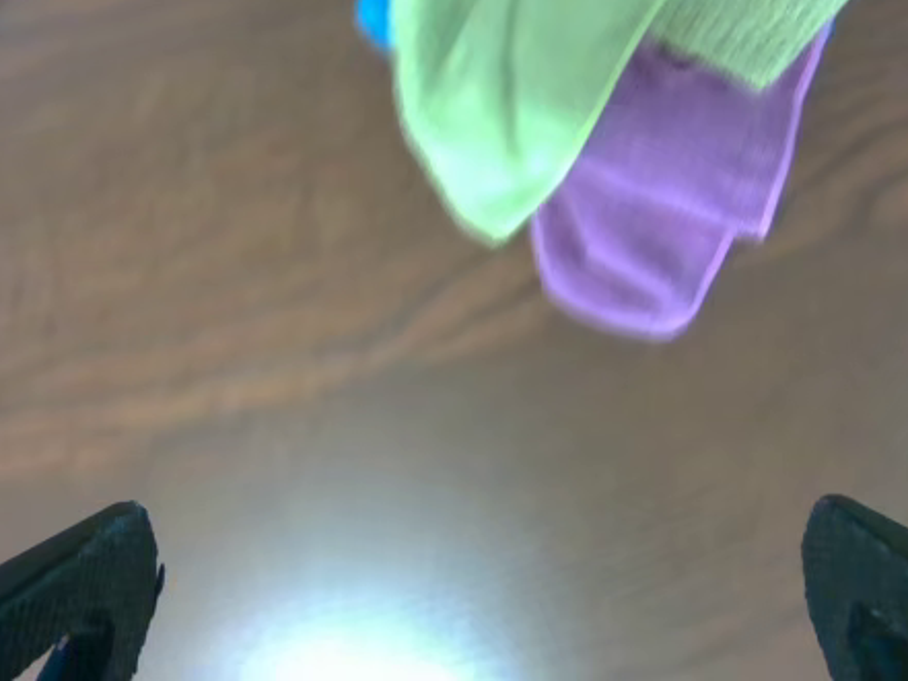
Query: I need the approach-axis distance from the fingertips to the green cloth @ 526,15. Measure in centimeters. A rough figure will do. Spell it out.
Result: Twenty-two centimetres.
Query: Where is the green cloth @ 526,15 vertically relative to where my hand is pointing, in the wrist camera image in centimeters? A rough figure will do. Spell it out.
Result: Up: seven centimetres.
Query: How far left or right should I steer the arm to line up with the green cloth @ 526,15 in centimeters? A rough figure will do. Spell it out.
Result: Right: two centimetres.
